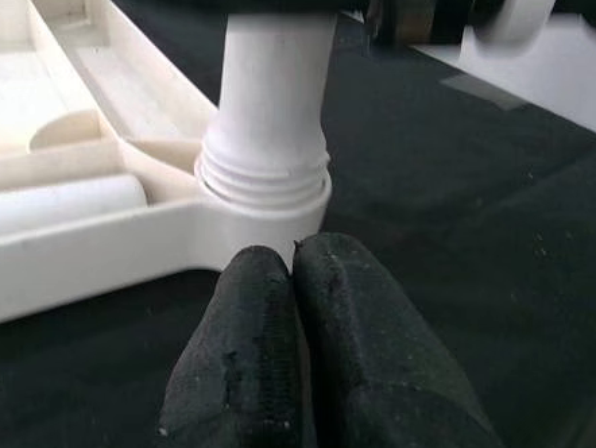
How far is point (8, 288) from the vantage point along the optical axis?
0.197 meters

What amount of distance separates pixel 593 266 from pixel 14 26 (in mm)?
428

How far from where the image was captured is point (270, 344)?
6.8cm

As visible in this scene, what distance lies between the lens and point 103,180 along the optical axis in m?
0.228

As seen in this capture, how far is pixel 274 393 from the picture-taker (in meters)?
0.062

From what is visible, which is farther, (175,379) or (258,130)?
(258,130)

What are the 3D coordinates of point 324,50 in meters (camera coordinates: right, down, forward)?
(0.010, -0.060, 0.190)

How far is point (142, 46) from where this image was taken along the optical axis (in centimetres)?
36.3

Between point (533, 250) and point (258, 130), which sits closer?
point (258, 130)

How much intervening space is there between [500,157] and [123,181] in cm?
26.5

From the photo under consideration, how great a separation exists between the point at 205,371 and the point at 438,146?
34.5 centimetres

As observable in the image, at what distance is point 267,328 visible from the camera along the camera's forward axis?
7.1 centimetres

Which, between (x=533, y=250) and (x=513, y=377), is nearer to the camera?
(x=513, y=377)

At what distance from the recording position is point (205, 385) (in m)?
0.063

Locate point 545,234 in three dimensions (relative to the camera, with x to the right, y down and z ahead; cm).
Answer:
(13.8, 0.6, 31.3)

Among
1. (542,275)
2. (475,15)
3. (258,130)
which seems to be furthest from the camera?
(542,275)

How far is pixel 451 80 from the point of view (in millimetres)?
491

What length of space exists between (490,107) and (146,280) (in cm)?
33.6

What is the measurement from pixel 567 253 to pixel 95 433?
0.819 ft

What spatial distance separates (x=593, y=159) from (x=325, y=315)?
0.391 meters

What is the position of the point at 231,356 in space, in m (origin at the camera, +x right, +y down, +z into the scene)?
(-0.008, 0.016, 0.065)

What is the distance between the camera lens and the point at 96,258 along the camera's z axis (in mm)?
209

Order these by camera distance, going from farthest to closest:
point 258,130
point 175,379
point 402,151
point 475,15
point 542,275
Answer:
1. point 402,151
2. point 542,275
3. point 258,130
4. point 475,15
5. point 175,379
